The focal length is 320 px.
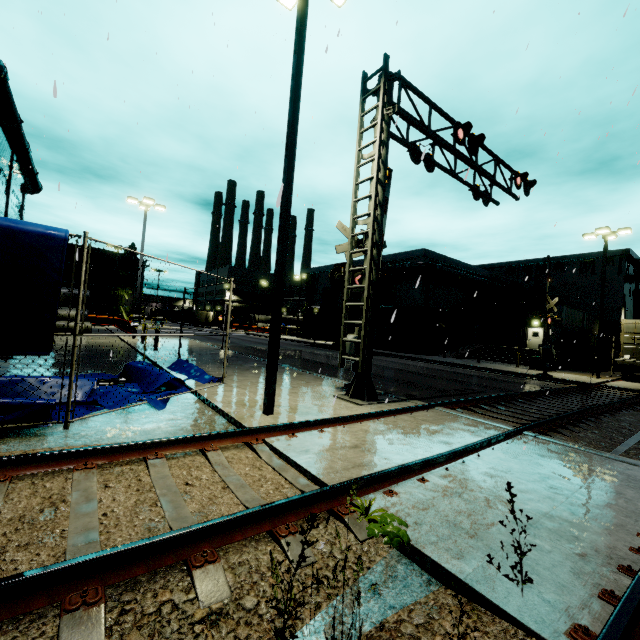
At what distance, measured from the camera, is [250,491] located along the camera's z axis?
11.9 ft

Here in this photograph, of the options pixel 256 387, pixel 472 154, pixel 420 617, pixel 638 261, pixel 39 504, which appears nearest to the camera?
pixel 420 617

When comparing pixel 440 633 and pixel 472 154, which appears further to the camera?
pixel 472 154

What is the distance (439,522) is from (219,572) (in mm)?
2134

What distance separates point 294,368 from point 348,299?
6.00 meters

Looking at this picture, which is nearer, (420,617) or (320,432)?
(420,617)

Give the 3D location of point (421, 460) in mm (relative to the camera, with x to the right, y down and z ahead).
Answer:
(1391, 1926, 4387)

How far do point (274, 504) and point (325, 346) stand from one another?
3344 cm

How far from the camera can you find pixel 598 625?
2168mm

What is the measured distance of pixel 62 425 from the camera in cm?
541

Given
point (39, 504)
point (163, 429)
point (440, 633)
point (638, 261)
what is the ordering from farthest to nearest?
point (638, 261) → point (163, 429) → point (39, 504) → point (440, 633)

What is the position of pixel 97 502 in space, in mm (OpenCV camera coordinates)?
(-2204, 1808, 3170)

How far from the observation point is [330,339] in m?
33.6

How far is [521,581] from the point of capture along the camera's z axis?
93.2 inches

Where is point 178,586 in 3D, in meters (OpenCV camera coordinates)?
(-0.99, 1.87, 2.25)

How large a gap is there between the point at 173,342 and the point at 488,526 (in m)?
22.6

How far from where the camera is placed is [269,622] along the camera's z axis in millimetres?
2123

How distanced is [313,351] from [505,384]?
15559mm

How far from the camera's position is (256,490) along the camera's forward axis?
3.72m

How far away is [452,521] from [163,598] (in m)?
2.65

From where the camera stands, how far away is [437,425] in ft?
22.2

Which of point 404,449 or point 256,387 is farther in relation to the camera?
point 256,387

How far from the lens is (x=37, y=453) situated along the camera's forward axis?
3559 millimetres
